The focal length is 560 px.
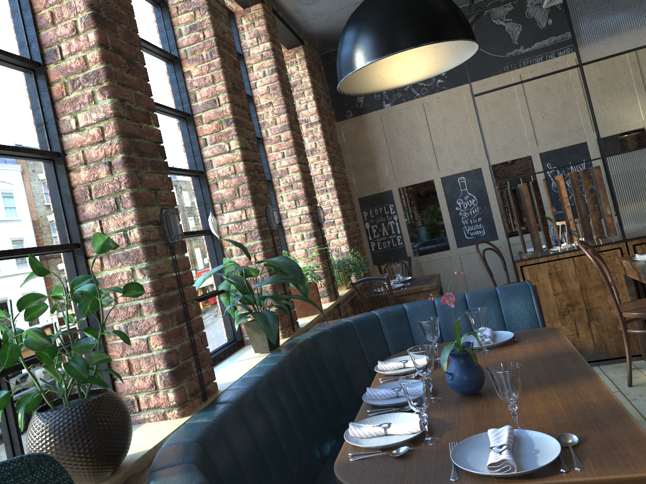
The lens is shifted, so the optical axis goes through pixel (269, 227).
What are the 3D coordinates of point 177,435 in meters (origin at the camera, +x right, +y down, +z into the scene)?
(-0.29, 0.65, 1.74)

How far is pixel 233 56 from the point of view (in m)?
3.37

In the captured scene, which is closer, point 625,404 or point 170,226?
point 170,226

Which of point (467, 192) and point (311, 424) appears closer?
point (311, 424)

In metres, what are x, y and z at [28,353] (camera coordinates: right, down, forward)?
(-0.75, 0.39, 1.73)

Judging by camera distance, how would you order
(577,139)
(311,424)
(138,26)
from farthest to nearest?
(577,139) > (138,26) > (311,424)

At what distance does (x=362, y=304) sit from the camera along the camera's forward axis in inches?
191

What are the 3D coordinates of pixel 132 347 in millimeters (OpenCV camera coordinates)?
(-490, 429, 1988)

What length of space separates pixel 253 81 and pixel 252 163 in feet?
4.52

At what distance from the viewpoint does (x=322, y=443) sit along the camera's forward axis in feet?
8.16

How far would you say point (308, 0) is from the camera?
4772 mm

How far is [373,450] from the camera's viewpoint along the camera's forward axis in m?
1.69

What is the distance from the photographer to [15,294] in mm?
1739

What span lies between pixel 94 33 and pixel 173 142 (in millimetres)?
1042

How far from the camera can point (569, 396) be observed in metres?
1.75

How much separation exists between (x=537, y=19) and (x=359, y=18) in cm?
450

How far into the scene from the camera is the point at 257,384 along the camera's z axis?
221cm

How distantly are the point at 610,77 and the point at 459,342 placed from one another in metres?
4.63

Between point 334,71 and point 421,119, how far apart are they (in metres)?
1.11

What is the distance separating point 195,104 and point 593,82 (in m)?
4.24

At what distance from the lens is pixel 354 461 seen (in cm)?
164

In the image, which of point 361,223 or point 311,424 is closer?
point 311,424

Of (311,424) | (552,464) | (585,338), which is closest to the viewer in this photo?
(552,464)
